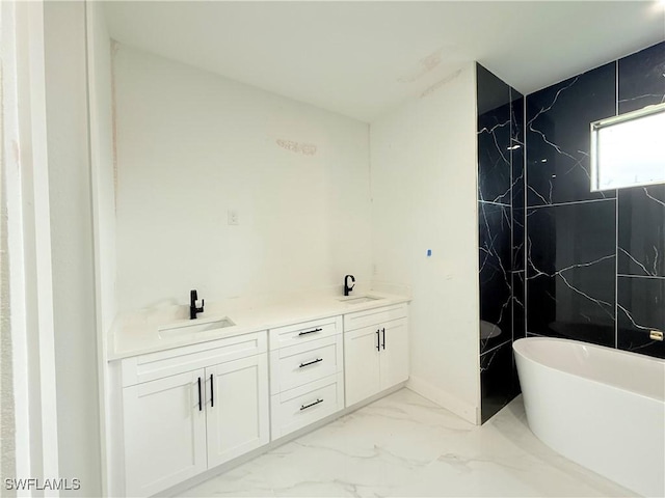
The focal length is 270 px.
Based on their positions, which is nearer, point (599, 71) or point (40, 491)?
point (40, 491)

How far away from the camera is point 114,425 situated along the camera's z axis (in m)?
1.29

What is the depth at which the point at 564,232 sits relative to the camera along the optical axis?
7.46 feet

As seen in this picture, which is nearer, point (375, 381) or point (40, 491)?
point (40, 491)

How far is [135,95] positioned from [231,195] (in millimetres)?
842

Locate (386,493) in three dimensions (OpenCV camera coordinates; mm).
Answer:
(289, 1321, 1478)

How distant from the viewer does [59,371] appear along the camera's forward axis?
1.05 m

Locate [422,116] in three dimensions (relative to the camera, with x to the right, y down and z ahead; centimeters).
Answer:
(78, -115, 238)

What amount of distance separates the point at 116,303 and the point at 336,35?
2.15 metres

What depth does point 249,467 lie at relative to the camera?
1.66m

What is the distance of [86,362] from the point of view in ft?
3.65

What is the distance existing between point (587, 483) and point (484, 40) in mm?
2688

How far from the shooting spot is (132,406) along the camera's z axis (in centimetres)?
133

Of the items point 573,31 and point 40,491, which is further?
point 573,31

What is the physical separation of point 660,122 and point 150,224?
3510 millimetres

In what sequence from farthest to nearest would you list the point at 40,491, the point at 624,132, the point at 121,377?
the point at 624,132 > the point at 121,377 > the point at 40,491

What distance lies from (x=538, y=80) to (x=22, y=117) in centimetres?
306

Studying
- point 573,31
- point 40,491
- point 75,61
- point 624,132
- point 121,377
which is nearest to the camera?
point 40,491

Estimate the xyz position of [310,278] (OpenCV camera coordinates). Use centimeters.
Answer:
(-21, 28, 258)

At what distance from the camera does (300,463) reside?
169 cm

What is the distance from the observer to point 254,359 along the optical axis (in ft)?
5.54

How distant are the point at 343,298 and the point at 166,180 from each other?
174 centimetres

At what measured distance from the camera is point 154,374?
1.38 m
